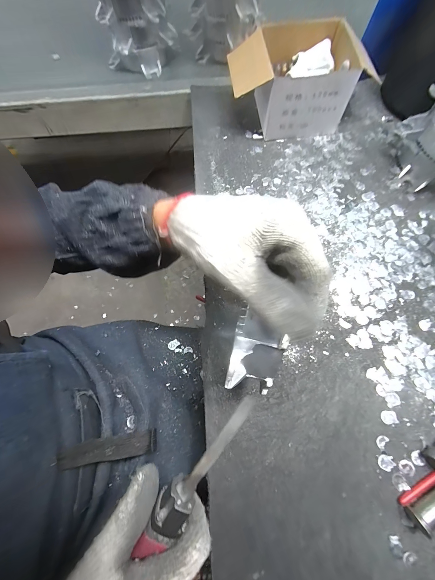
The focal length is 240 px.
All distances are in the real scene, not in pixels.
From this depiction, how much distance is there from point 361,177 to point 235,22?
0.397 m

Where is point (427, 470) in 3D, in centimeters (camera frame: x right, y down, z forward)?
(23.1, 19.9, 26.6)

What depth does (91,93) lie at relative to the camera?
1.775 ft

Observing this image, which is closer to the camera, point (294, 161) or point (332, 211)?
point (332, 211)

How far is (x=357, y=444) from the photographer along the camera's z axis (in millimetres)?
278

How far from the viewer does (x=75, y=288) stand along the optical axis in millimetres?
1251

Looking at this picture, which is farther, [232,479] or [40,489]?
[232,479]

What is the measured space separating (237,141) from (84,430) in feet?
1.678

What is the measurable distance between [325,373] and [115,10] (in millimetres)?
765

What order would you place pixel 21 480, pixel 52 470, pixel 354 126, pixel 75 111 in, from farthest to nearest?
pixel 75 111 > pixel 354 126 > pixel 52 470 > pixel 21 480

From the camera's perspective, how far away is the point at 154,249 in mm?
236

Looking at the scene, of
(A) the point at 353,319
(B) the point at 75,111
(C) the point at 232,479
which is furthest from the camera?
(B) the point at 75,111

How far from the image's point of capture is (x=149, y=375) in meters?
0.339

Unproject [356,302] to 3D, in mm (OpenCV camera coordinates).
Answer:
(194, 18, 335)

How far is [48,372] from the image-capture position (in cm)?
25.1

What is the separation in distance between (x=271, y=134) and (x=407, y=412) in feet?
1.544

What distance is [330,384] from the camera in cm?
30.1

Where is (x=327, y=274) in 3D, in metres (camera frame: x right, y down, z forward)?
(0.078, -0.011, 0.171)

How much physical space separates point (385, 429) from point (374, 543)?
4.27 inches

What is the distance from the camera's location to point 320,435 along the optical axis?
282 mm

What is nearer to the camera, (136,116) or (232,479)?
(232,479)

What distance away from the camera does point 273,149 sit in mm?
441

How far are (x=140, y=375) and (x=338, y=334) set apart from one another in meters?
0.275
